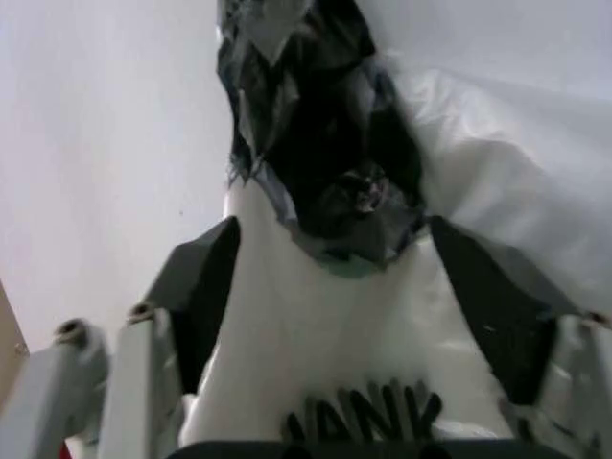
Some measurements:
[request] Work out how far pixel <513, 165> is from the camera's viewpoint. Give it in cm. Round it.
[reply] I'd say 10 cm.
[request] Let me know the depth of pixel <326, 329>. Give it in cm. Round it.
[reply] The camera is 16 cm from pixel <326, 329>.
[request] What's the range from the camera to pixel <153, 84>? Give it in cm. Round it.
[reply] About 20 cm.
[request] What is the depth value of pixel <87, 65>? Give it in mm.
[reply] Maybe 242 mm.
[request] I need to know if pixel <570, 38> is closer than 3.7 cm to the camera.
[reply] no
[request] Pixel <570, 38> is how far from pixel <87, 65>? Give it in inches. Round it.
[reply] 12 in
